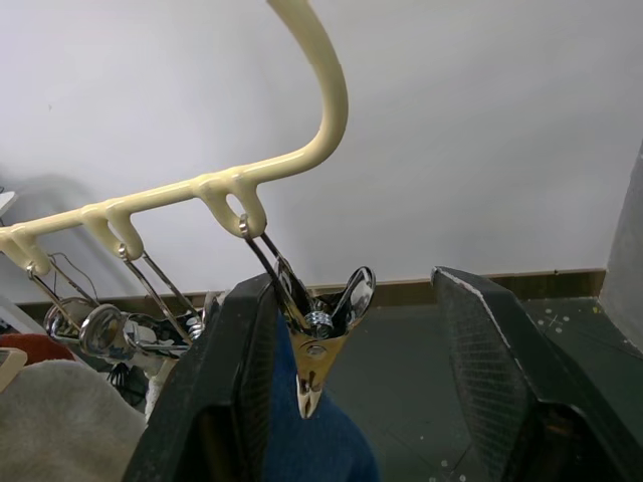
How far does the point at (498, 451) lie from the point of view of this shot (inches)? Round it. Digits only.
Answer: 3
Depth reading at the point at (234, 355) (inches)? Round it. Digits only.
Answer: 3
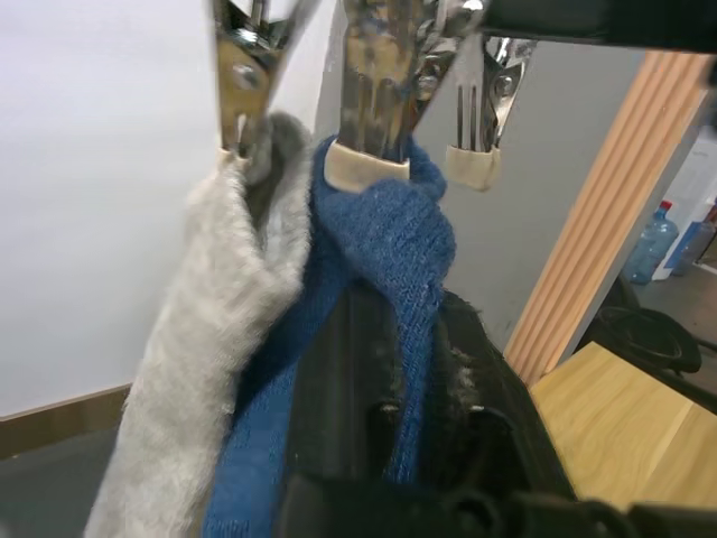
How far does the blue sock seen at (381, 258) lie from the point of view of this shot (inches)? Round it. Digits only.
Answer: 3
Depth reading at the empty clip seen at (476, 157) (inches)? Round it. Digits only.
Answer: 6
